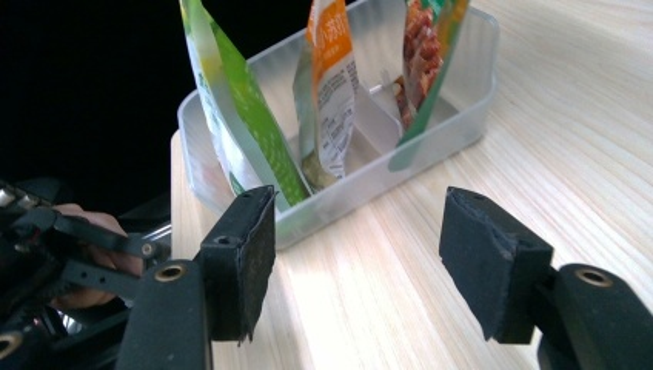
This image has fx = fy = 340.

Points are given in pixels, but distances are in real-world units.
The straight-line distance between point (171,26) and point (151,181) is 50.1 cm.
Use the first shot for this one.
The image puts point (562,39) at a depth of 32.5 cm.
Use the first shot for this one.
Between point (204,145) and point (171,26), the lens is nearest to point (204,145).
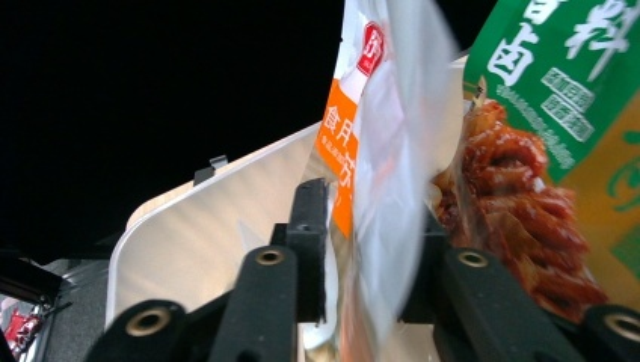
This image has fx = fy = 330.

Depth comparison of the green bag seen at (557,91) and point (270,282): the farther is the green bag seen at (557,91).
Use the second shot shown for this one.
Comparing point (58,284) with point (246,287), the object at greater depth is point (58,284).
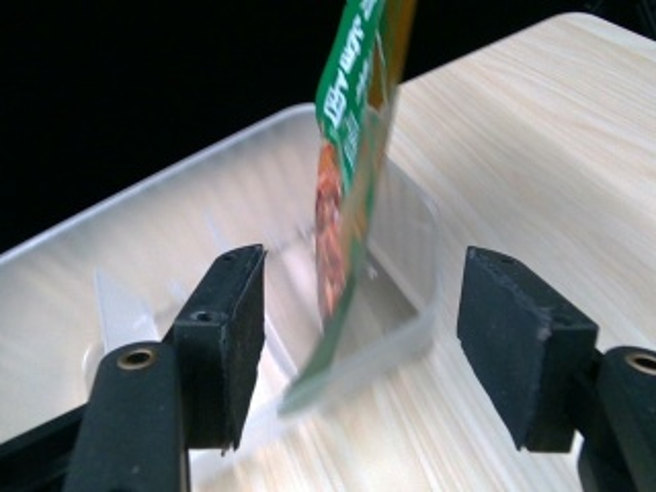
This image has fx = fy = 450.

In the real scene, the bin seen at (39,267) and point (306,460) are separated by 18.8 cm, point to point.
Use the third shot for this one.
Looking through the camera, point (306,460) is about 23.4 cm away.
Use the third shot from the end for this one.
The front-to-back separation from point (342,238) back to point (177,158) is 14.3 cm.
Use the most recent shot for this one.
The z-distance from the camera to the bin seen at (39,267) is 25.7 cm.
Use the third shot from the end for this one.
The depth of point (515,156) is 26.5 cm.
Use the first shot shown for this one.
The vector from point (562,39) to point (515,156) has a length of 15.7 cm.
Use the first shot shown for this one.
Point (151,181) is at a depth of 108.8 cm.
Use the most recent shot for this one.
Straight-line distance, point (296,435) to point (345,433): 2.7 cm.
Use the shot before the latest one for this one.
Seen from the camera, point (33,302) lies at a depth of 106.4 cm.
